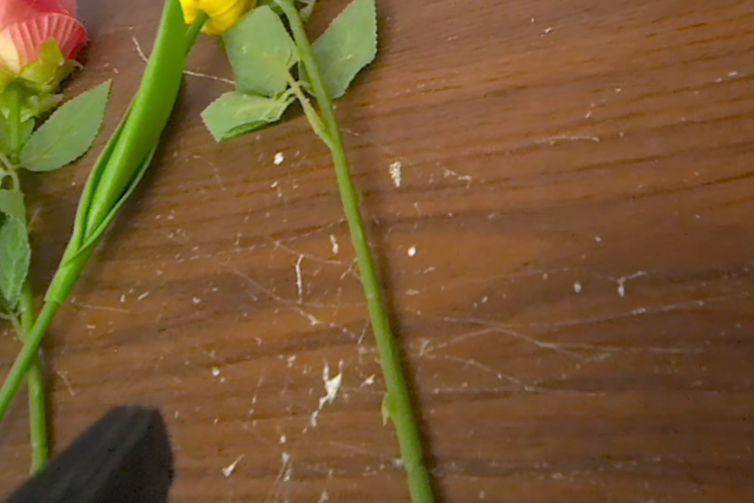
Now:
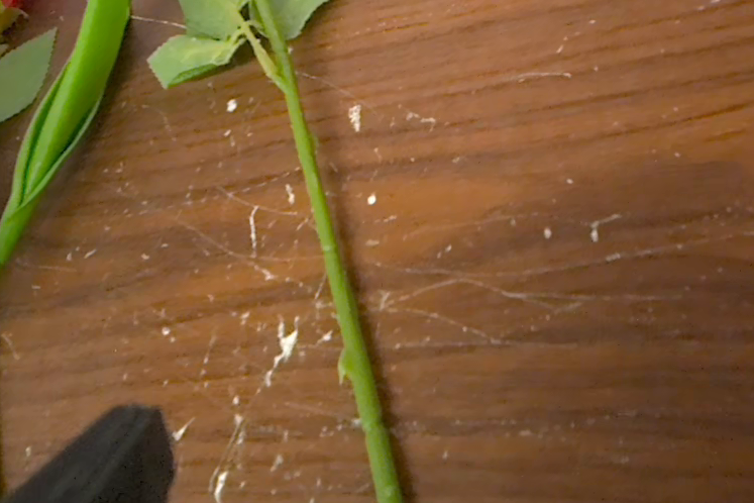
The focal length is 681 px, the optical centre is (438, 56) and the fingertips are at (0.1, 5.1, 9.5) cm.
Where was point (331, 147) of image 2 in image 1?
[373, 201]
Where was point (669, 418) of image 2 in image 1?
[692, 464]
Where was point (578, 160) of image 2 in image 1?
[605, 219]
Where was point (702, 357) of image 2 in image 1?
[721, 407]
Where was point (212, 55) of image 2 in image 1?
[263, 111]
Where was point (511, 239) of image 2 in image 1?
[543, 292]
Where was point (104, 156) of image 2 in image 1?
[157, 203]
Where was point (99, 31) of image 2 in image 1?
[157, 87]
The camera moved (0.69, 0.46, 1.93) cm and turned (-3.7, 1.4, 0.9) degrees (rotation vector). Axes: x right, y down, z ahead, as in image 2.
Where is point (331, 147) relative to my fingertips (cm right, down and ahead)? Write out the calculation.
Same point in image 1: (373, 201)
Lens distortion: small
Corrected for the turn = (373, 201) rotated by (3.7, -1.4, -0.9) degrees = (359, 157)
Parallax in x = 359 - 331 = 28 px
Pixels from centre = 359 - 438 = -79 px
Depth = (focal length * move right - pixels from centre * move ahead) / parallax = (681 * 0.69 - (-79) * 1.93) / 28 = (469.89 - (-152.47)) / 28 = 622.36 / 28 = 22.2 cm
Right of the camera ~ -3.5 cm
Down from the camera ~ 2.8 cm
Offset = (right, down, depth) - fingertips = (-3.5, 2.8, 22.2) - (0.1, 5.1, 9.5) = (-3.6, -2.3, 12.7) cm
Between the fingers? no
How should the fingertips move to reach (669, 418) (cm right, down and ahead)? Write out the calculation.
Same point in image 1: (692, 464)
Lens distortion: small, but non-square pixels can throw off triangulation
Estimated depth ~ 14.9 cm
Right of the camera ~ 5.1 cm
Down from the camera ~ 7.4 cm
Offset = (right, down, depth) - fingertips = (5.1, 7.4, 14.9) - (0.1, 5.1, 9.5) = (5.0, 2.3, 5.4) cm
Between the fingers? no
